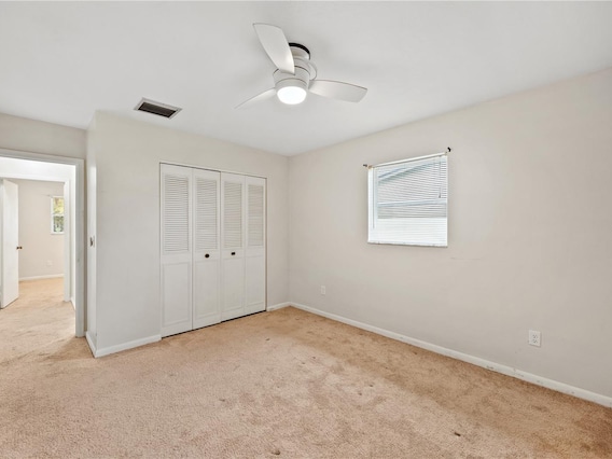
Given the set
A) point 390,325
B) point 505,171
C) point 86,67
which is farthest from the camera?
point 390,325

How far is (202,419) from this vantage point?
193 centimetres

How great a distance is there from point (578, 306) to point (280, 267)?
343cm

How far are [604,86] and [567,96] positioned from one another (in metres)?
0.20

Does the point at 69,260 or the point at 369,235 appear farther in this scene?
the point at 69,260

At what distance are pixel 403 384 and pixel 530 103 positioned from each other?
99.0 inches

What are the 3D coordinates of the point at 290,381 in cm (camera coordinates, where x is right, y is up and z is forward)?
(-13, -125, 239)

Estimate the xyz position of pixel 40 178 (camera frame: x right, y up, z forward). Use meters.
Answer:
(-4.18, 0.81, 4.61)

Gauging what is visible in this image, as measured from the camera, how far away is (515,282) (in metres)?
2.47

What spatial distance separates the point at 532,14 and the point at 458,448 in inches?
96.1

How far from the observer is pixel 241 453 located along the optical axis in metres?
1.64

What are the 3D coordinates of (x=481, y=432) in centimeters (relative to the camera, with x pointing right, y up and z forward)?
(109, -127, 181)

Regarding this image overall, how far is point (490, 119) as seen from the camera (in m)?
2.58

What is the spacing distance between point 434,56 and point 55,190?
339 inches

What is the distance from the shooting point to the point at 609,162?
205 centimetres

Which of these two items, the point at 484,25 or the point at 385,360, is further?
the point at 385,360

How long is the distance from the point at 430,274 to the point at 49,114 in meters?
4.16

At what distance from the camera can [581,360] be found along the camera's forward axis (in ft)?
7.11

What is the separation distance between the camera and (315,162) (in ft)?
13.9

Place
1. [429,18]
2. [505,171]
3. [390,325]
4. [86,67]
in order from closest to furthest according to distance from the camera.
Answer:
[429,18] < [86,67] < [505,171] < [390,325]

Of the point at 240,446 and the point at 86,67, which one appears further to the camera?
the point at 86,67

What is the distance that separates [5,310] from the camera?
4.25 metres

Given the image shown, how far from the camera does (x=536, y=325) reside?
2368 millimetres
